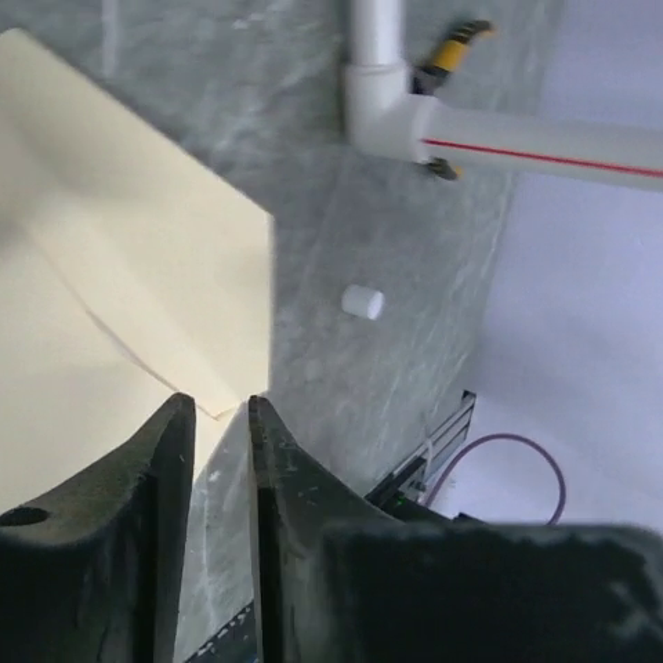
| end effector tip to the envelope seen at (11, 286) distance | 9 centimeters |
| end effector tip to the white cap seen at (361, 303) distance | 26 centimeters |
